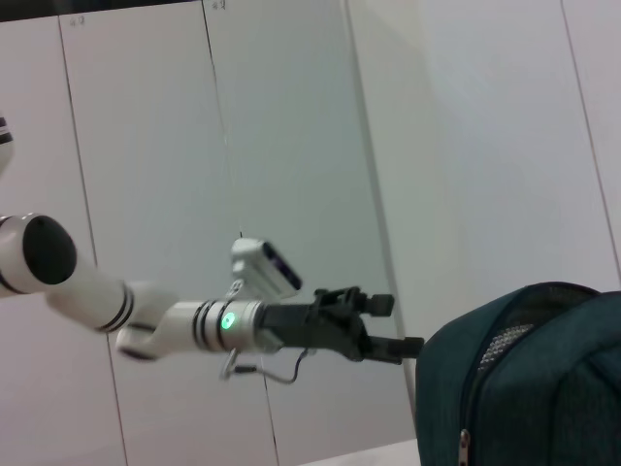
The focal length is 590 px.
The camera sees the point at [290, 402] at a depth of 1.49 m.
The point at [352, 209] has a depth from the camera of 1.50 m.
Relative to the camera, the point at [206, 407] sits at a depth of 1.49 m.
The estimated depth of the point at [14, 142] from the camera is 1.52 m.
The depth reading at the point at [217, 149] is 1.52 m.
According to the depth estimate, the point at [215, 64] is 1.53 m from the camera.
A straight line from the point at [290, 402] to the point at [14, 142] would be 0.97 m long.
